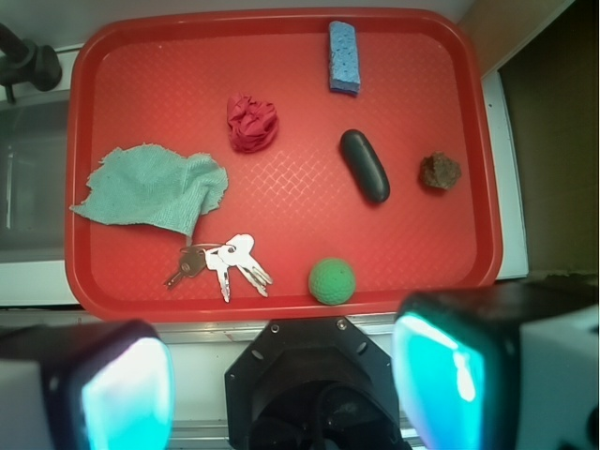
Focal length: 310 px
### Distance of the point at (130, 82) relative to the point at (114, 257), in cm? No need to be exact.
18

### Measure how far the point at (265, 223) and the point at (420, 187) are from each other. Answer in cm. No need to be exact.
16

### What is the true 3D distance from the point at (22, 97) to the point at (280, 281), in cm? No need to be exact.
36

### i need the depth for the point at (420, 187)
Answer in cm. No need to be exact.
31

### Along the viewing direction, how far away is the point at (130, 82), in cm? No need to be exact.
32

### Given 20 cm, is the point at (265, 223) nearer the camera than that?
No

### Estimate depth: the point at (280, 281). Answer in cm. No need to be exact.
30

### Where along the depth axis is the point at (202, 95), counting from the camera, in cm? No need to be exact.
32

